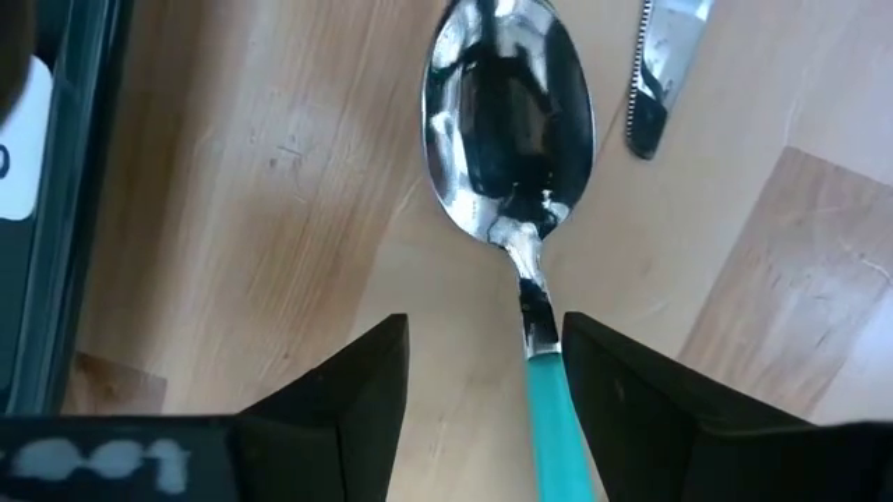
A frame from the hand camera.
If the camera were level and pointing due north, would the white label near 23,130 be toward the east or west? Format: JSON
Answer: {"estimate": "west"}
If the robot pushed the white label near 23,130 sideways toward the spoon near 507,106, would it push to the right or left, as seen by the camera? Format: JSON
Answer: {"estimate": "right"}
